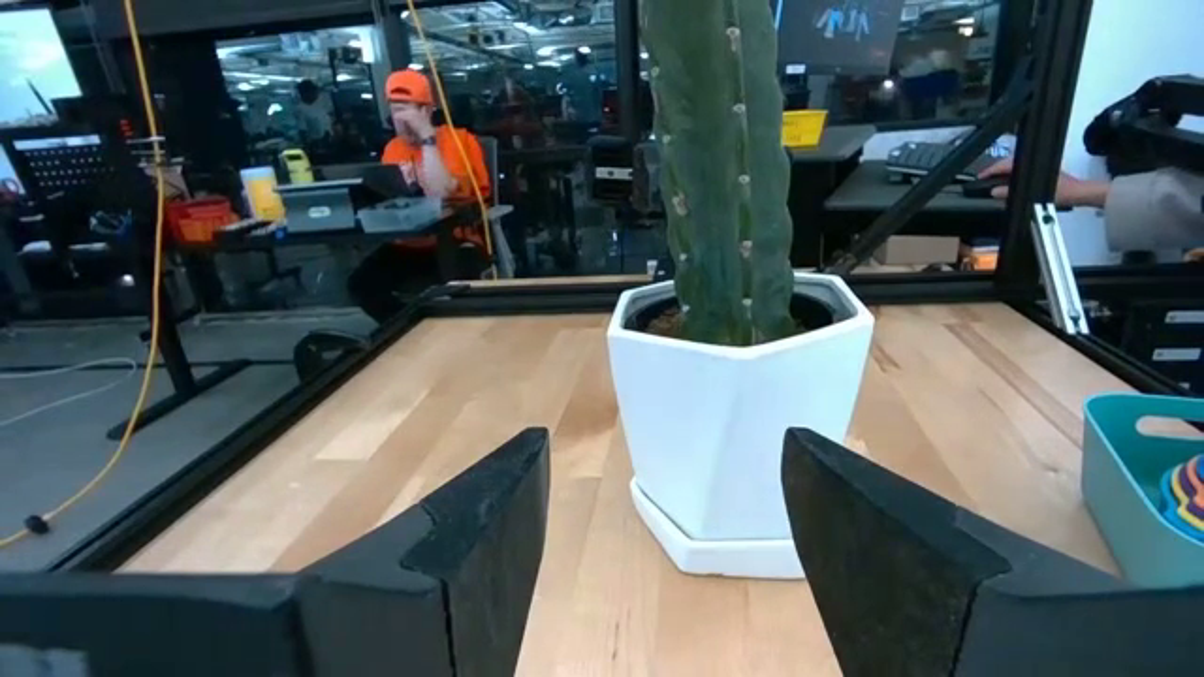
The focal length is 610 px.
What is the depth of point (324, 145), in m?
3.058
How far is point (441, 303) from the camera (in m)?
0.828
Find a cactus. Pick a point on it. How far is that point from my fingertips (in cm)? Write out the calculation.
Where the fingertips would meet: pixel (664, 452), depth ~ 11.0 cm
Cactus: pixel (708, 36), depth ~ 27.0 cm
Forward = object depth - fingertip depth = 27.0 - 11.0 = 16.0 cm
Right of the fingertips ~ 3.5 cm
Down from the fingertips ~ -15.7 cm
Straight-line distance = sqrt(forward**2 + right**2 + down**2) = sqrt(16.0**2 + 3.5**2 + (-15.7)**2) = 22.7 cm
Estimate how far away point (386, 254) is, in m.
2.738
